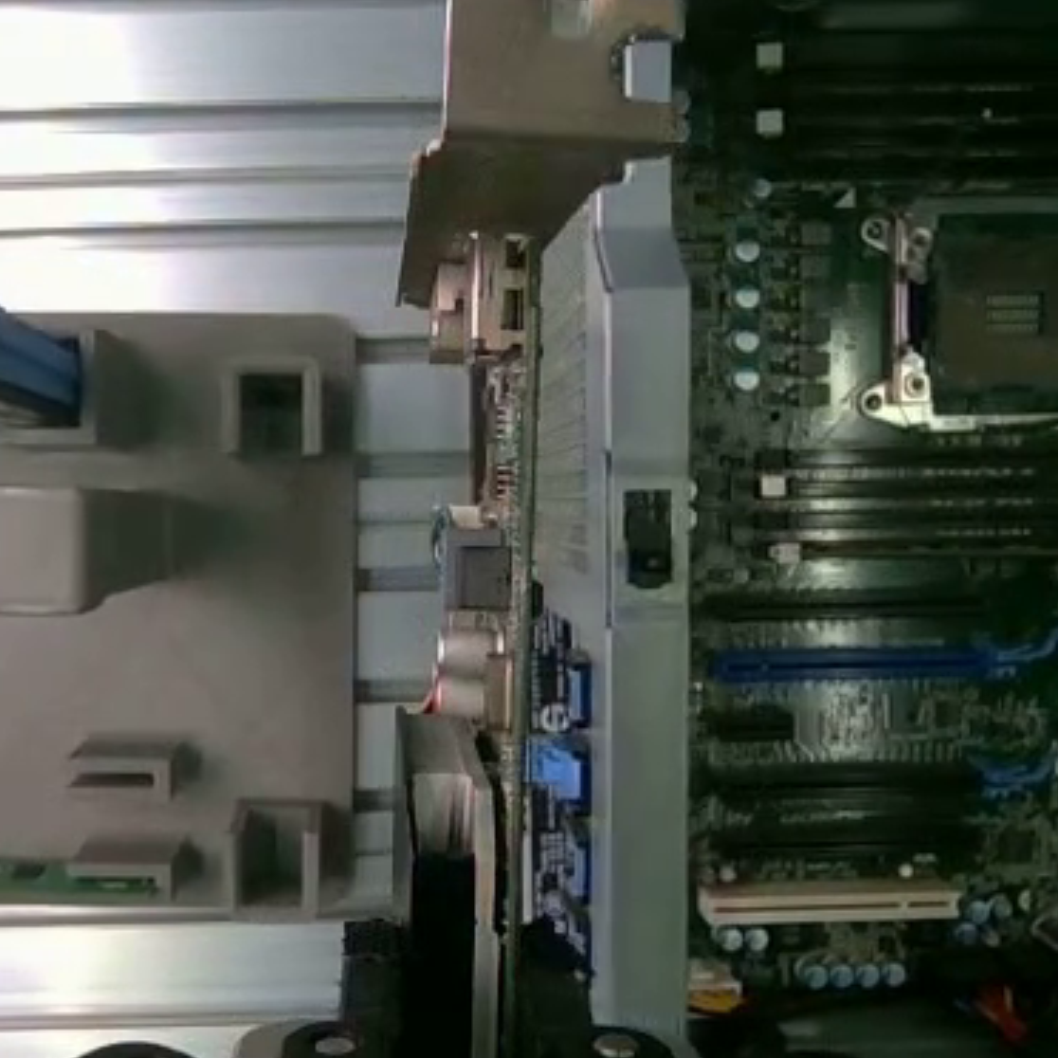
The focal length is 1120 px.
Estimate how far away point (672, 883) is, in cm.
23.3
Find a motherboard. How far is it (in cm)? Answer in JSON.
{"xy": [1005, 268], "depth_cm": 36.7}
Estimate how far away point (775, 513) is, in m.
0.367
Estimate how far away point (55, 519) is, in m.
0.249
